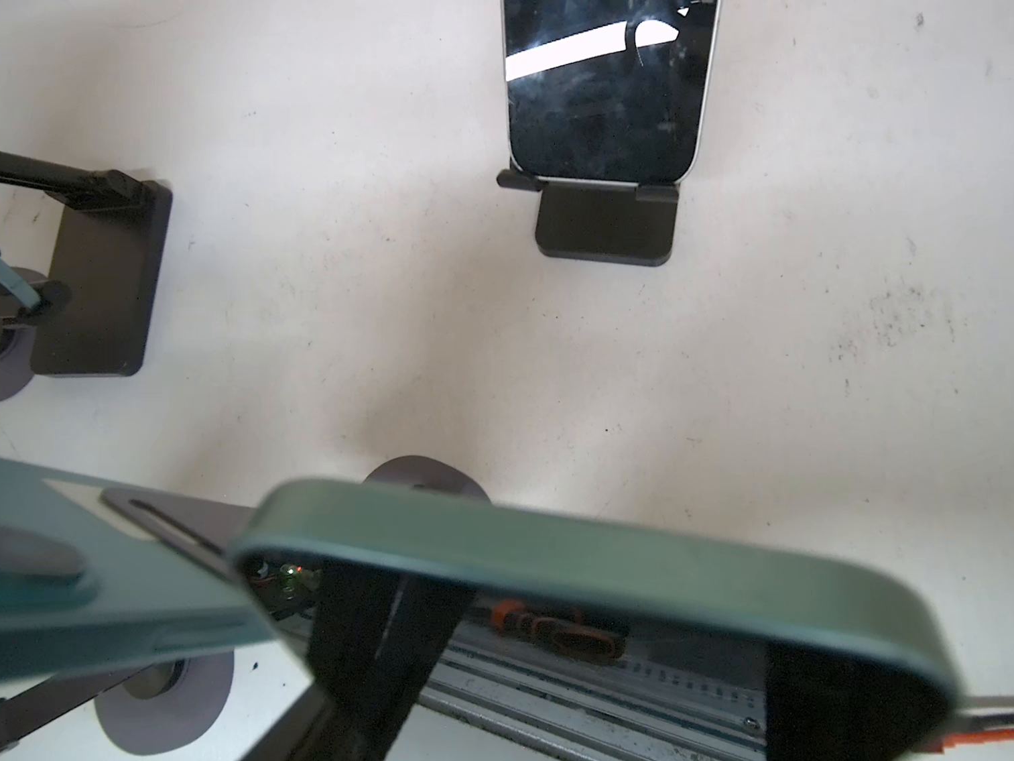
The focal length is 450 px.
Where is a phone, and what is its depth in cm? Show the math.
Pixel: (608, 62)
Opposite edges: (507, 92), (704, 92)
Span in pixels = 704 − 507 = 197 px
Real span ≈ 9.5 cm
Distance = focal length × real span / span in pixels = 450 × 9.5 / 197 = 21.7 cm
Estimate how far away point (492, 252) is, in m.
0.250
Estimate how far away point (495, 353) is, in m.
0.239
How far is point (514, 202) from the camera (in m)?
0.254
